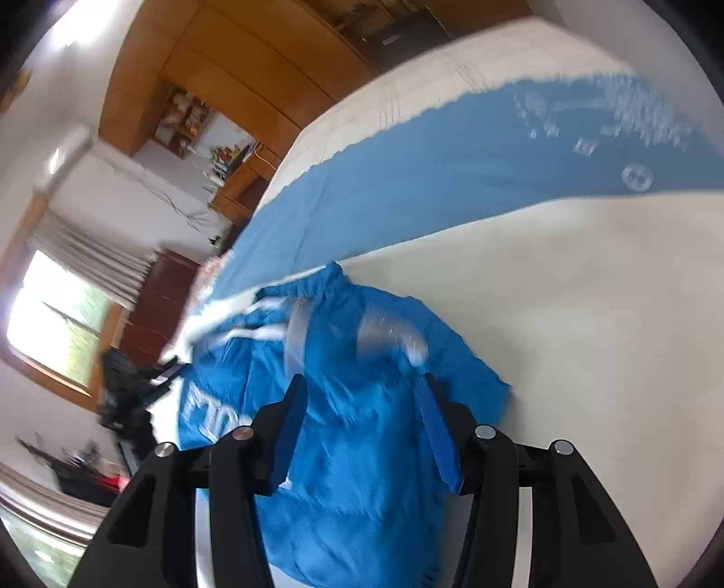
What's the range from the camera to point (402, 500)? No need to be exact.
13 cm
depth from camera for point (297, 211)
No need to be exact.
52 cm
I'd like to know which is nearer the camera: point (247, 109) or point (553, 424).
Point (553, 424)
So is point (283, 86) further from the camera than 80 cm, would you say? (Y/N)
Y
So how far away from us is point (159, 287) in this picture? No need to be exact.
208 cm
